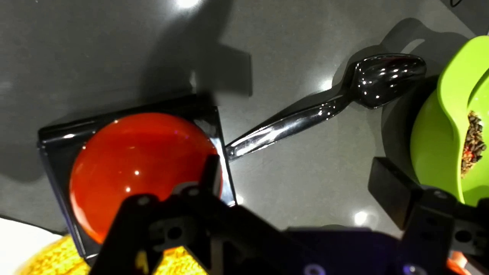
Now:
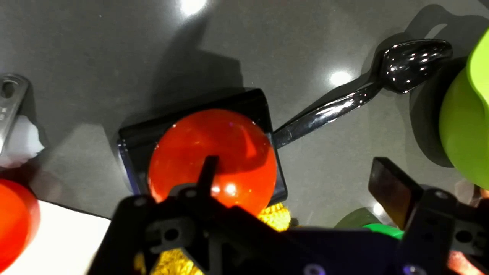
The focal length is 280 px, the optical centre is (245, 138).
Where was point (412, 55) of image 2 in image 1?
[382, 70]
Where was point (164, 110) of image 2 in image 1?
[108, 110]
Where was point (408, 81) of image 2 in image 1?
[377, 96]
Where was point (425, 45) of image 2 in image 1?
[395, 61]
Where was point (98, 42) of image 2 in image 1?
[32, 29]
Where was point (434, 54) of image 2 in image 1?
[405, 70]
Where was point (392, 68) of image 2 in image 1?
[363, 82]
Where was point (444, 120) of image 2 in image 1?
[415, 140]
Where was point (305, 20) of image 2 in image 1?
[273, 24]
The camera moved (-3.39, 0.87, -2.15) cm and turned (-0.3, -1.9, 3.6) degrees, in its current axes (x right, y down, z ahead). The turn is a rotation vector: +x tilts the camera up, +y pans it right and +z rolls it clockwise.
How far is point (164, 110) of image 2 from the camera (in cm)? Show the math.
In image 1: (108, 110)
Lens distortion: small
Without the rotation = (108, 110) rotated by (0.3, 1.9, -3.6) degrees = (118, 117)
Shift in x = 118 - 164 = -46 px
Pixels from centre = 118 - 245 = -127 px
Depth = (focal length * move right - pixels from centre * move ahead) / shift = (280 * (-3.39) - (-127) * (-2.15)) / (-46) = (-949.2 - 273.05) / (-46) = -1222.25 / (-46) = 26.6 cm
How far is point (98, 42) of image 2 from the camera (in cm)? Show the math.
In image 1: (32, 29)
Lens distortion: small
Without the rotation = (32, 29) rotated by (0.3, 1.9, -3.6) degrees = (40, 43)
Shift in x = 40 - 98 = -58 px
Pixels from centre = 40 - 245 = -205 px
Depth = (focal length * move right - pixels from centre * move ahead) / shift = (280 * (-3.39) - (-205) * (-2.15)) / (-58) = (-949.2 - 440.75) / (-58) = -1389.95 / (-58) = 24.0 cm
